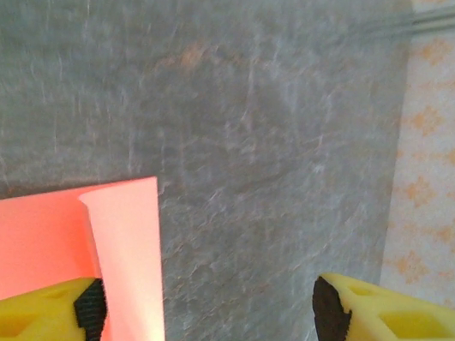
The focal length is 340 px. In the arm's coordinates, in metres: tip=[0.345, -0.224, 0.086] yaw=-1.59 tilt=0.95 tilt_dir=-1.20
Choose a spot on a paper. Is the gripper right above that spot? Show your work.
Paper: at (26, 234)
Going straight down, the gripper lands at: (69, 238)
Gap right in the picture: about -0.016 m
Gap up in the picture: about 0.007 m
Picture right, in the arm's axes = (cos(yaw), sin(yaw)) = (cos(-1.59), sin(-1.59)) = (-0.019, -1.000)
Picture up, in the arm's axes = (-sin(yaw), cos(yaw)) = (1.000, -0.019)
Move = gap right * picture right + gap up * picture up = -0.016 * (-0.019, -1.000) + 0.007 * (1.000, -0.019) = (0.007, 0.016) m
New position = tip + move = (0.345, -0.224) + (0.007, 0.016) = (0.352, -0.208) m
Length of the move = sqrt(0.007^2 + 0.016^2) = 0.017 m
Lined up (within 0.02 m)? 0.017 < 0.02, so yes
